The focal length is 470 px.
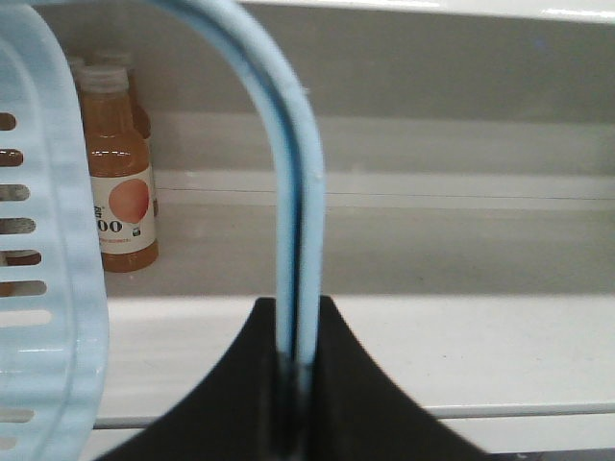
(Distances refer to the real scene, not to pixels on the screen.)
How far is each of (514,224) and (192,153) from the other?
17.14 inches

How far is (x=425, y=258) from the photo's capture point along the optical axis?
54.2 centimetres

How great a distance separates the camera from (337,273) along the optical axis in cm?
51.3

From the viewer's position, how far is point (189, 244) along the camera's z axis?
0.556 m

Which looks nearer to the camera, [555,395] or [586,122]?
[555,395]

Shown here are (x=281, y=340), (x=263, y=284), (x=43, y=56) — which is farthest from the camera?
(x=263, y=284)

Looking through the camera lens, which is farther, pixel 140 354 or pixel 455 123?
pixel 455 123

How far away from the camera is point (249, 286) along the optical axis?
0.493 meters

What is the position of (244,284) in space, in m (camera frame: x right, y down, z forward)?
(-0.058, 0.077, 0.495)

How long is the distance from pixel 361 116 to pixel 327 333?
21.30 inches

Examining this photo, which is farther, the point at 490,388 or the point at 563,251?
the point at 563,251

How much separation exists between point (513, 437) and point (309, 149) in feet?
1.132

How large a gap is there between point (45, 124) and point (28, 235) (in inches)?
1.98

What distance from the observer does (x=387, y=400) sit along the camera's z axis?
0.073 meters

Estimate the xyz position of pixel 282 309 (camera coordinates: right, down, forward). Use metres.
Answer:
(-0.004, 0.021, 0.101)

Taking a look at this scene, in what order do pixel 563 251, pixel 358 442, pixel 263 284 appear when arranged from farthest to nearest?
pixel 563 251 → pixel 263 284 → pixel 358 442

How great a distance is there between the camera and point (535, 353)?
41.1 centimetres

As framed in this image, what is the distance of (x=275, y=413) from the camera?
0.072 meters

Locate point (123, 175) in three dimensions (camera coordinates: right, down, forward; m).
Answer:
(-0.170, -0.034, 0.459)

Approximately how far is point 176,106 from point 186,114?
0.016 meters

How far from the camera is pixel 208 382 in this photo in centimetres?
7.7

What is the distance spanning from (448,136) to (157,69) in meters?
0.376

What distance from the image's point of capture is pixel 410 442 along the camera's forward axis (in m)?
0.062
